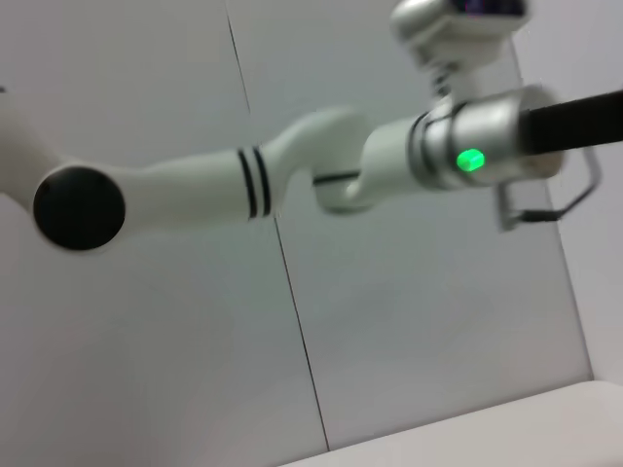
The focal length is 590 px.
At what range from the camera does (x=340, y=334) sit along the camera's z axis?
781 millimetres

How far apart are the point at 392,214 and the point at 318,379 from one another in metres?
0.242

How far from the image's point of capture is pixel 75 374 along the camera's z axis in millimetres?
708

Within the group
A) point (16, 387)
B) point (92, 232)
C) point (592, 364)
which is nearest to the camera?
point (92, 232)

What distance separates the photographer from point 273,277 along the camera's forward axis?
767mm

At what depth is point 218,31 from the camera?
76.8 cm

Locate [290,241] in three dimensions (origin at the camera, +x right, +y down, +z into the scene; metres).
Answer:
(-0.036, 0.009, 0.774)

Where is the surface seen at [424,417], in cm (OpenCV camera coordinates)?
(14.3, 24.6, 79.7)

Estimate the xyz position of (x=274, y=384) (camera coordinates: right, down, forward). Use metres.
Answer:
(-0.057, 0.193, 0.759)

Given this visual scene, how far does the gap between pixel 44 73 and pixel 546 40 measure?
0.640m

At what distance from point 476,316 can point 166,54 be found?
0.539 metres

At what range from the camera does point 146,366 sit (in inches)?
28.61

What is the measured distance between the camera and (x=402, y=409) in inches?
31.19

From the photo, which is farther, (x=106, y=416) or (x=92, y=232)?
(x=106, y=416)

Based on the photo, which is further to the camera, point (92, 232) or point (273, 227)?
point (273, 227)

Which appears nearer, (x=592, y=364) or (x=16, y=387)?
(x=16, y=387)

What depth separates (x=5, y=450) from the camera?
0.684 metres

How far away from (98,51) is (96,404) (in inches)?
16.94

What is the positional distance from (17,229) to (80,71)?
0.205 metres

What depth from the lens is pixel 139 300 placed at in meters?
0.729

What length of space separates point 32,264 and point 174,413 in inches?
9.74

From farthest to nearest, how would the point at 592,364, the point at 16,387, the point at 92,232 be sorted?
the point at 592,364 > the point at 16,387 > the point at 92,232

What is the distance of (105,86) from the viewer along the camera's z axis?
2.408 feet
